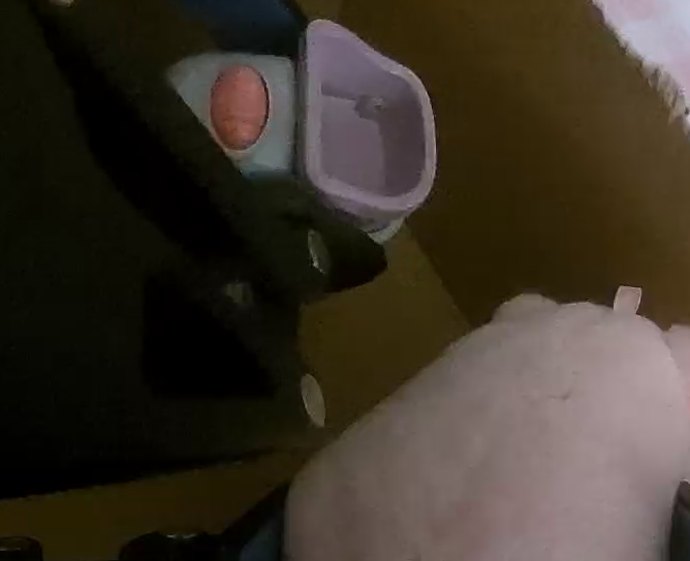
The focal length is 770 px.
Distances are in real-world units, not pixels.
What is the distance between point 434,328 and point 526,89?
82 mm

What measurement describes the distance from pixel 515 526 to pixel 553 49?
11.3 cm

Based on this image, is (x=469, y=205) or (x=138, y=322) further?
(x=469, y=205)

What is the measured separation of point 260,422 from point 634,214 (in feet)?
0.364

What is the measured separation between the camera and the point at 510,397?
11.7cm

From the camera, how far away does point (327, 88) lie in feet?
0.486

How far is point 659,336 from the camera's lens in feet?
0.433

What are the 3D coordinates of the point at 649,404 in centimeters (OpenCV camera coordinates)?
(4.9, 2.0, 11.7)

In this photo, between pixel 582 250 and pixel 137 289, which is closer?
pixel 137 289

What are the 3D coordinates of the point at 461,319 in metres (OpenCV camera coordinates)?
(0.036, 0.012, 0.235)

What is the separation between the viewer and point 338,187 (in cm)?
13.6

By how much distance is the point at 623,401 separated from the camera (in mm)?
116

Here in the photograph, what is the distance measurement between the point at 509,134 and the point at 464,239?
4.1 cm

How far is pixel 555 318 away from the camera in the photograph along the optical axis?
5.22 inches

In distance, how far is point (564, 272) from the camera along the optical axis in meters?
0.187

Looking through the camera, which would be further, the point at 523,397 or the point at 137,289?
the point at 523,397

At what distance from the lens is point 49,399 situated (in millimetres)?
54

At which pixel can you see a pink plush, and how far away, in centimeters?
(496, 503), 10.5 centimeters
